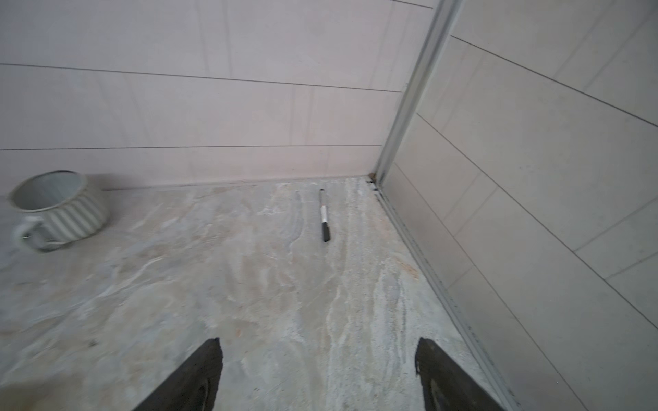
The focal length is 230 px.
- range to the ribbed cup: 34.5 centimetres
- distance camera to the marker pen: 48.7 centimetres
